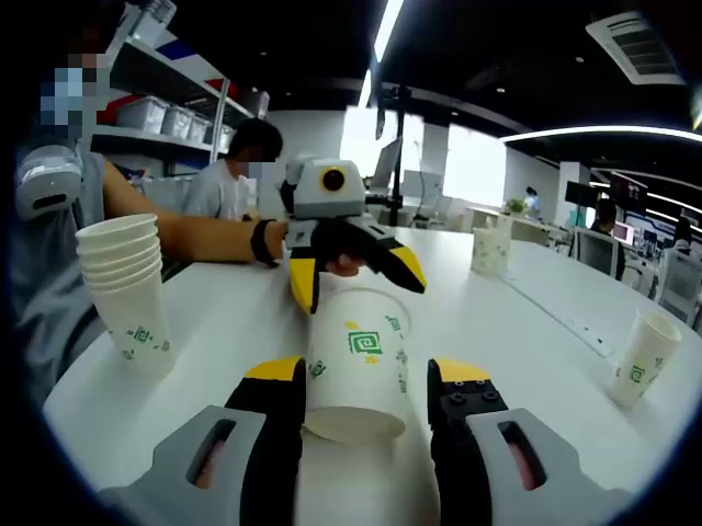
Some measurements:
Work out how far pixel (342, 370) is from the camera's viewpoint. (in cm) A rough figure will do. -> I'd say 10 cm.
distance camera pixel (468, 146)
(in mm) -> Roughly 4434 mm from the viewpoint.
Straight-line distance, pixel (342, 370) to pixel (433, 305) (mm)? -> Around 208 mm, point to point.
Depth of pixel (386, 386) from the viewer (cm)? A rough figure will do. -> I'd estimate 10 cm.
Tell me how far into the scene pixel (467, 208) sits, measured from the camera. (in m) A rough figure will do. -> Looks like 4.44 m.
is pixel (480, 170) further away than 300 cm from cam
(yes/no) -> Yes.
